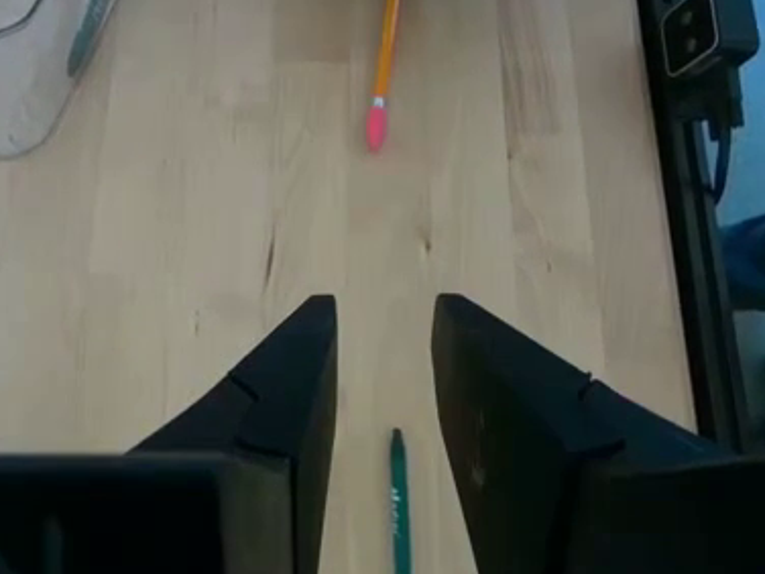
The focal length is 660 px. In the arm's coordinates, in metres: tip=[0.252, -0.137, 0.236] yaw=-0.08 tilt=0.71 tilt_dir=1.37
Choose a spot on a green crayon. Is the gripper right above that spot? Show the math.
Green crayon: at (397, 499)
Spot straight below the gripper: (297, 426)
Offset right in the image ~ 0.051 m
Offset up in the image ~ -0.035 m
Image right, in the arm's axes = (cos(yaw), sin(yaw)) = (cos(-0.08), sin(-0.08)) = (0.997, -0.080)
Image up, in the arm's axes = (-sin(yaw), cos(yaw)) = (0.080, 0.997)
Move = offset right * image right + offset up * image up = 0.051 * (0.997, -0.080) + (-0.035) * (0.080, 0.997) = (0.048, -0.039) m
Target = tip + move = (0.252, -0.137) + (0.048, -0.039) = (0.300, -0.176) m
Distance to move = sqrt(0.048**2 + (-0.039)**2) = 0.062 m
Lined up (within 0.02 m)? 0.062 >= 0.02, so no
